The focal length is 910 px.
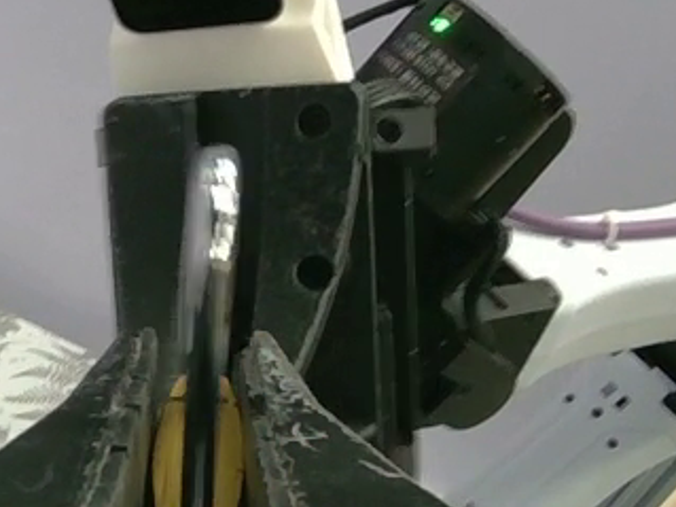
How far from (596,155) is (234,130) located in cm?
61.5

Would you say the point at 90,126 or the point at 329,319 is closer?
the point at 329,319

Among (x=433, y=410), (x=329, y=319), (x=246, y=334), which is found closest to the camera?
(x=246, y=334)

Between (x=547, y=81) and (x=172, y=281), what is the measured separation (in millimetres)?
143

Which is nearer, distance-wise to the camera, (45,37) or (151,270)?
(151,270)

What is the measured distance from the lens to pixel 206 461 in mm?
113

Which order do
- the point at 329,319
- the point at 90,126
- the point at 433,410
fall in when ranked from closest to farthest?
the point at 329,319 → the point at 433,410 → the point at 90,126

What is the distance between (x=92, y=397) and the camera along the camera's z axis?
0.11 metres

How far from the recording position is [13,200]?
81.7 cm

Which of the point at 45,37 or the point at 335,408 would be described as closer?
the point at 335,408

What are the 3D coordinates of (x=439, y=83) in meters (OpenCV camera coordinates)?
(0.029, -0.050, 0.273)

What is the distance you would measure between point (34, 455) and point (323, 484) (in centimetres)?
2.9

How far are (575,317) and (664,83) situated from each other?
0.42 meters

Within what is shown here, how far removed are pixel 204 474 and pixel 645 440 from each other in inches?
17.70

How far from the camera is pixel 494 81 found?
0.895 feet

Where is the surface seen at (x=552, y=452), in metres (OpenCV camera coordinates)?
(0.119, 0.113, 0.541)

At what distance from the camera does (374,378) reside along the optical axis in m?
0.20

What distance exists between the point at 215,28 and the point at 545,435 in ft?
1.29

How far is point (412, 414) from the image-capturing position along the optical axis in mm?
223

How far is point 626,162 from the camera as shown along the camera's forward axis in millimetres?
764

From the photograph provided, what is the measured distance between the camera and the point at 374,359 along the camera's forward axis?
0.666 ft

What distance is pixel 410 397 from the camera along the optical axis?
22.3cm

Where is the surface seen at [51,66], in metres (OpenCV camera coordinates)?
(-0.248, -0.162, 0.761)
